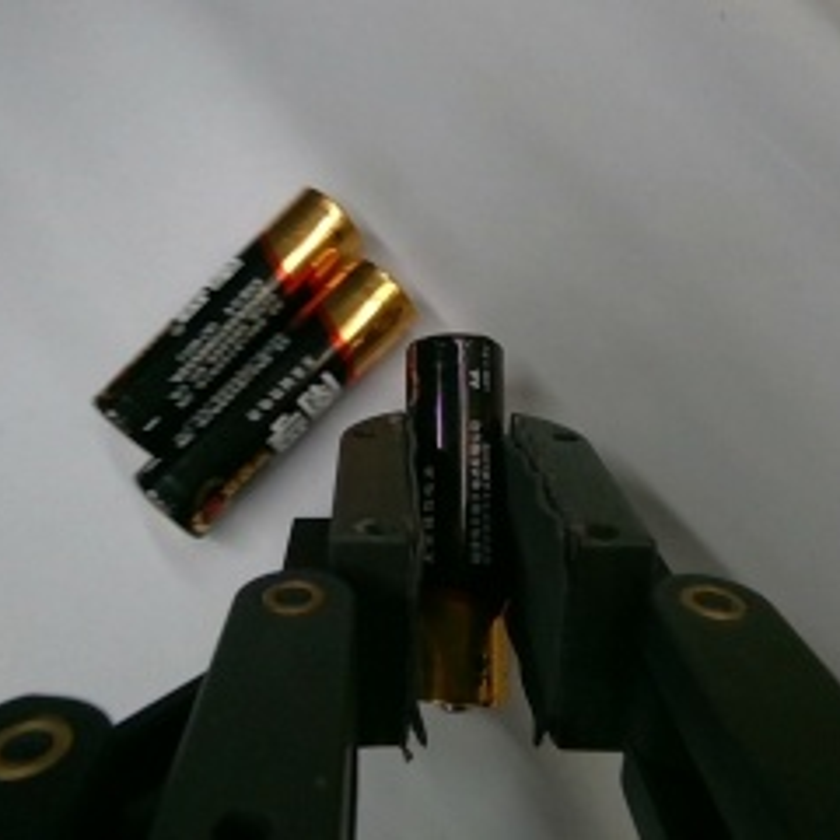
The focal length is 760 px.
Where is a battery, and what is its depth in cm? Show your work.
Position in the image: (271, 281)
Edges: (124, 432), (342, 209)
Span in pixels = √((342 - 124)² + (432 - 209)²) = 312 px
True span ≈ 4.8 cm
Depth = focal length × true span / span in pixels = 760 × 4.8 / 312 = 11.7 cm
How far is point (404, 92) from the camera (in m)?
0.144
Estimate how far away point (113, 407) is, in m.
0.116
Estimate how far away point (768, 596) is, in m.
0.110
